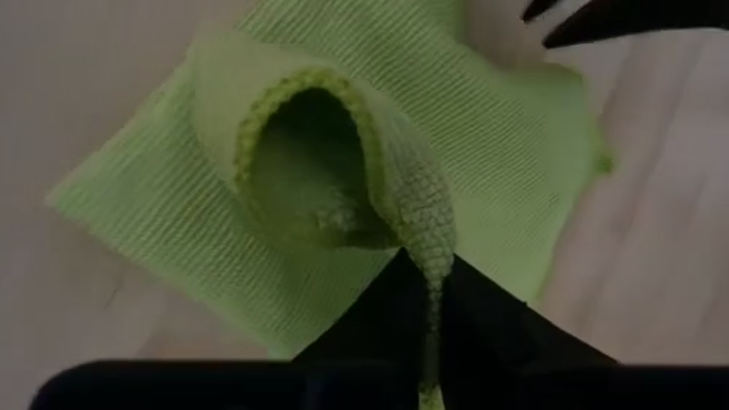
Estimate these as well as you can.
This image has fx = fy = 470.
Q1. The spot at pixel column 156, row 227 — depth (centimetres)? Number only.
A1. 13.0

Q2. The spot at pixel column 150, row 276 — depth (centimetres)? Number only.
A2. 13.9

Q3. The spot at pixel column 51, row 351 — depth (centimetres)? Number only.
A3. 13.2

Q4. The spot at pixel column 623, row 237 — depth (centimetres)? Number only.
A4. 22.9

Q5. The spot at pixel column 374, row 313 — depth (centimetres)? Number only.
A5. 7.3

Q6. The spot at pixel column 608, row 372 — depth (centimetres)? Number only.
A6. 3.8

